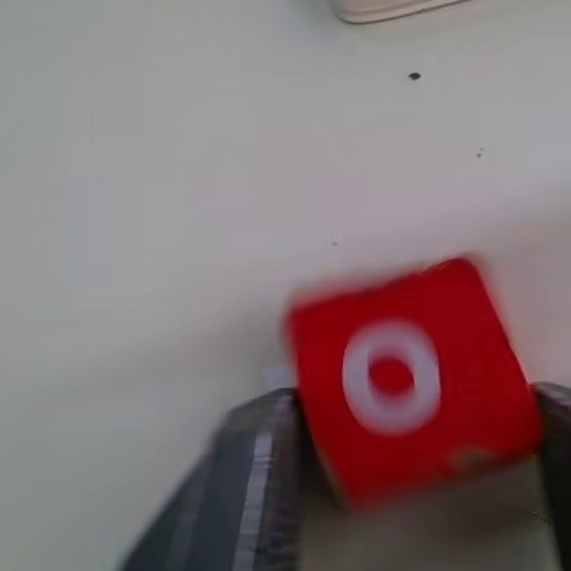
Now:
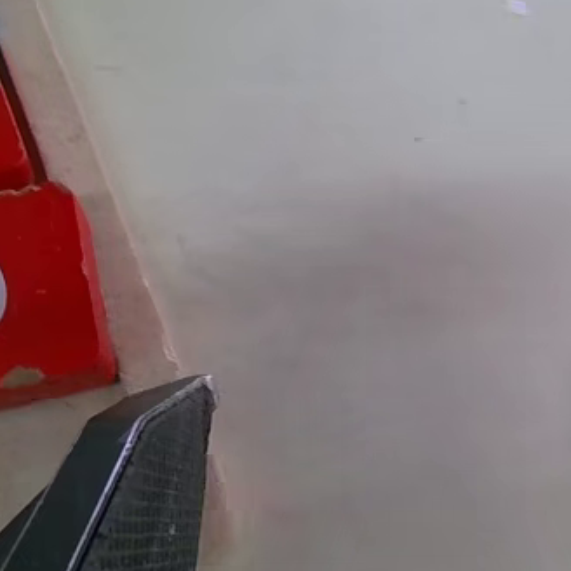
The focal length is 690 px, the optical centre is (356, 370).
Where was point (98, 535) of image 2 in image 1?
on the gripper
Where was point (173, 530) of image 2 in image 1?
on the gripper
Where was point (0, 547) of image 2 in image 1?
on the gripper
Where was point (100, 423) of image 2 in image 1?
on the gripper
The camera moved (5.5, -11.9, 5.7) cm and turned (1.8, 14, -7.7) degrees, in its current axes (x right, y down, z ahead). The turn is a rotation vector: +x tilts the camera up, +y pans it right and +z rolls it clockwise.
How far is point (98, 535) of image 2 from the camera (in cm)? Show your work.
Same point in image 1: it moves with the camera, so can't triangulate
Estimated depth: about 6.2 cm
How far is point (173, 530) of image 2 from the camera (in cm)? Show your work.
Same point in image 1: it moves with the camera, so can't triangulate
Estimated depth: about 8.0 cm
